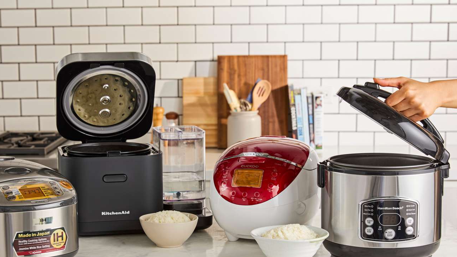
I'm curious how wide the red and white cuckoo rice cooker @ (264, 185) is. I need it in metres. 0.263
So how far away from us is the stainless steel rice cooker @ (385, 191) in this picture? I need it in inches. 63.8
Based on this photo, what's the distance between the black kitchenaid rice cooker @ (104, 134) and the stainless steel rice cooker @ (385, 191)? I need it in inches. 31.5
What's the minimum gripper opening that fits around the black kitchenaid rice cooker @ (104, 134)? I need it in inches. 8.9
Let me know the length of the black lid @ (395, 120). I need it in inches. 10.2
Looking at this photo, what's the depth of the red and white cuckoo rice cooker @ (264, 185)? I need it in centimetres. 182.6
